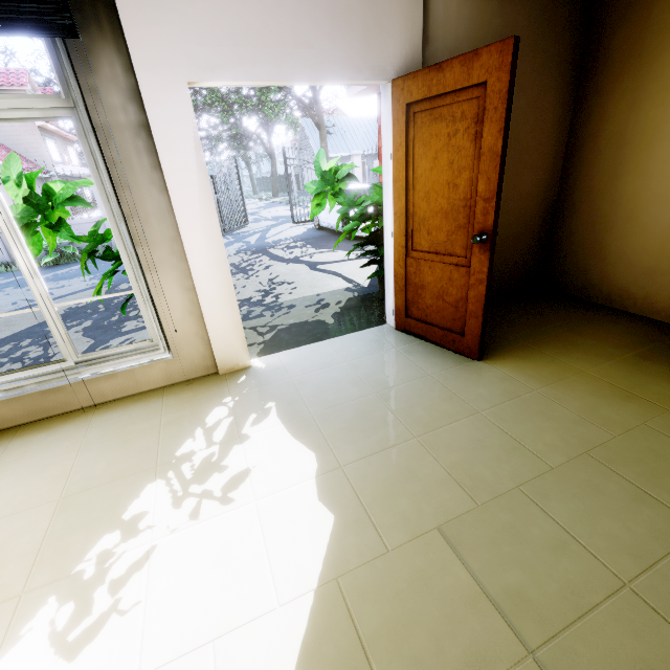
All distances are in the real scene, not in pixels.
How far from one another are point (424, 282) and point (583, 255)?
204cm

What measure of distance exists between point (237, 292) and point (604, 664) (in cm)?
616

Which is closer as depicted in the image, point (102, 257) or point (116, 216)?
point (116, 216)

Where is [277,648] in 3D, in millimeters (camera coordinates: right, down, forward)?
(-204, 1119, 1195)

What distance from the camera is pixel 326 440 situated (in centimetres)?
211

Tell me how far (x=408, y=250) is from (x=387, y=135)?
3.15ft

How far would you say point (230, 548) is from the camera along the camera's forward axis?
1.54 meters

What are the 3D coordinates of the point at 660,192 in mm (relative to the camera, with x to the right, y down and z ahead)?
(2828, -1243, 2914)

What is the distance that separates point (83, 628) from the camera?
130cm

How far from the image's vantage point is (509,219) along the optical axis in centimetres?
360

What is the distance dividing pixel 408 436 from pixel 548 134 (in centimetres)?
340

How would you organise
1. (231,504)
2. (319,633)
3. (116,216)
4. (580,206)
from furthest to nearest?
(580,206) > (116,216) > (231,504) > (319,633)

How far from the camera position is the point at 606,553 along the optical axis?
1.38 m

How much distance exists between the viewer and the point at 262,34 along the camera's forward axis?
218 centimetres

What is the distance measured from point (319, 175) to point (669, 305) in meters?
3.76

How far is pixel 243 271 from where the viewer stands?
771 cm

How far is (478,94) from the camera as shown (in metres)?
2.13

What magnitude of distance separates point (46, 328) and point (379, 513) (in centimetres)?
630

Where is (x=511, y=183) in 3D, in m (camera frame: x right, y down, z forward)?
(1.81, -1.55, 3.44)

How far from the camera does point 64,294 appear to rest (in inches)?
286

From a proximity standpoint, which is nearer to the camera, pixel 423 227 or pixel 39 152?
pixel 423 227

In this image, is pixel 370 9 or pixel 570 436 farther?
pixel 370 9

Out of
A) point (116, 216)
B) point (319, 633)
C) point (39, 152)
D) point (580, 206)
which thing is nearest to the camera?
point (319, 633)
